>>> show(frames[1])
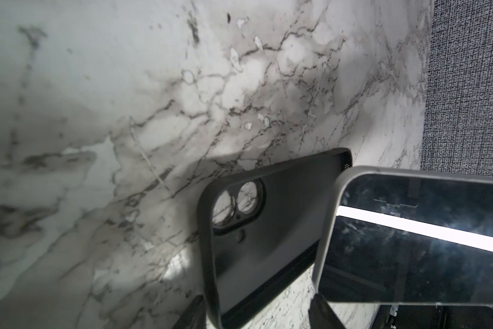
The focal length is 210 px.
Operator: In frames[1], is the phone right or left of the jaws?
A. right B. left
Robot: A
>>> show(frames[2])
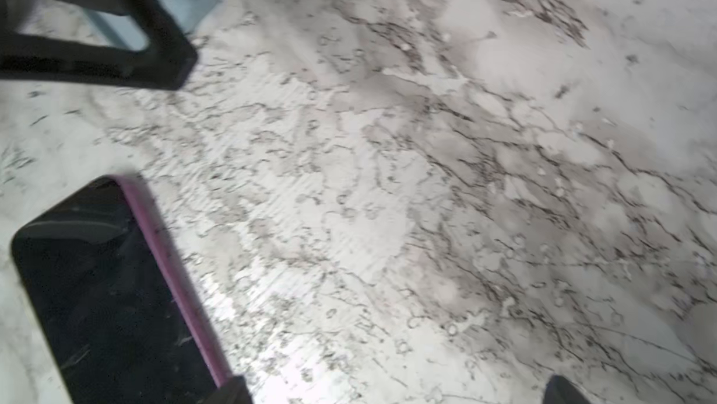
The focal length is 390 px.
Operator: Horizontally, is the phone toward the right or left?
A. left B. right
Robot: A
